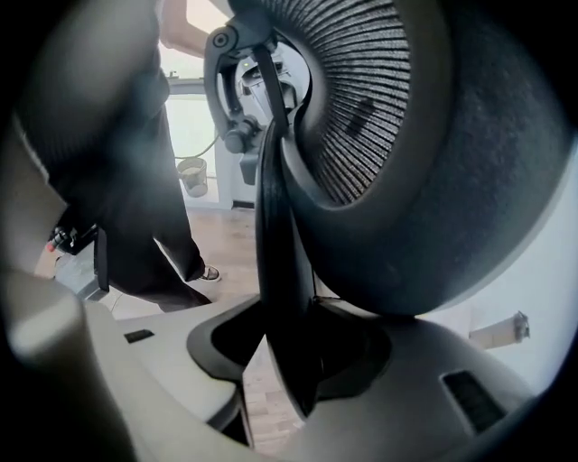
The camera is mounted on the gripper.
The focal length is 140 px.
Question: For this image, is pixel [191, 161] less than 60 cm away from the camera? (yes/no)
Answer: no

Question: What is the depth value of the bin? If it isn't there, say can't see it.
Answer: about 87.0 cm

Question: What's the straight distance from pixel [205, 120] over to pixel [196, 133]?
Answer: about 14.6 cm

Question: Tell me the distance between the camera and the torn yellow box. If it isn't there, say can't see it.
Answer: can't see it

